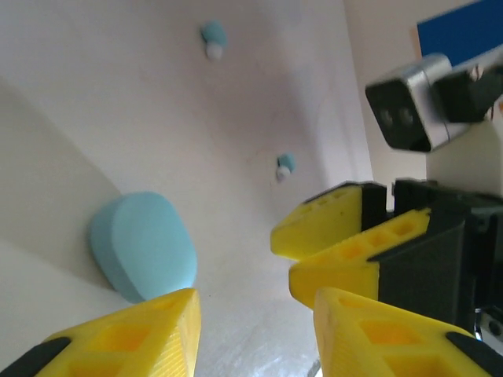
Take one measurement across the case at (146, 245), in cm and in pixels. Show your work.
True span ≈ 4.4 cm
Endpoints: (100, 268), (185, 227)
Span in the image = √((185 - 100)² + (268 - 227)²) = 94 px
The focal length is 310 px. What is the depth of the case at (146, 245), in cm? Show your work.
Depth = focal length × true span / span in the image = 310 × 4.4 / 94 = 14.5 cm
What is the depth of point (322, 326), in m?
0.08
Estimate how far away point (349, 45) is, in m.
0.66
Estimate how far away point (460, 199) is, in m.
0.14
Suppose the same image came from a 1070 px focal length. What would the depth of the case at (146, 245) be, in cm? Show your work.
Depth = focal length × true span / span in the image = 1070 × 4.4 / 94 = 50.1 cm
